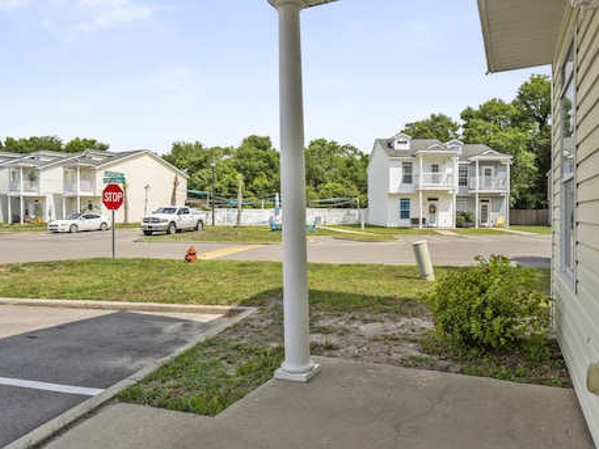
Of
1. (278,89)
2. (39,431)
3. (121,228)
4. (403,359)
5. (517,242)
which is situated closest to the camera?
(39,431)

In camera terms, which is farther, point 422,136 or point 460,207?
point 422,136

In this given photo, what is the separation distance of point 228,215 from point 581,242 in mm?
35118

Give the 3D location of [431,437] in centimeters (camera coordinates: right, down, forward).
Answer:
(79, 127, 261)

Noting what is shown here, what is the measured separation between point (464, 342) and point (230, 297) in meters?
4.12

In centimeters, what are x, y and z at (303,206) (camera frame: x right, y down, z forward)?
(3, -15, 360)

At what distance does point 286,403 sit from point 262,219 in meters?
34.2

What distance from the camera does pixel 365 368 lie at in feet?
12.7

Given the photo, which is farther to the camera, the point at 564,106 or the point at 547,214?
the point at 547,214

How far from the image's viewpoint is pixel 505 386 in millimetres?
3360

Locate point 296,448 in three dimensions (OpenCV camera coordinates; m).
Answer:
(-0.01, 1.28, 2.53)

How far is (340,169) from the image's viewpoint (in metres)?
52.6

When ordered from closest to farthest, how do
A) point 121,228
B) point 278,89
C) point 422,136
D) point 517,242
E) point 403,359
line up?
point 278,89 → point 403,359 → point 517,242 → point 121,228 → point 422,136

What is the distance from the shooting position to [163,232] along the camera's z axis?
80.4 feet

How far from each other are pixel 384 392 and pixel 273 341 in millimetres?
1834

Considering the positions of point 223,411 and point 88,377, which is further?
point 88,377

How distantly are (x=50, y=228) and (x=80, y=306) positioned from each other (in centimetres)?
2257

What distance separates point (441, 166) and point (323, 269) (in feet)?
75.7

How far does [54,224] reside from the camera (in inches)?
1047

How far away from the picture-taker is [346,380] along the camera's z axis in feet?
11.7

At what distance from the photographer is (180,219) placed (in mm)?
25326

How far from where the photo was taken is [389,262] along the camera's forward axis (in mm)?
12459

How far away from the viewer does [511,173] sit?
35547 millimetres
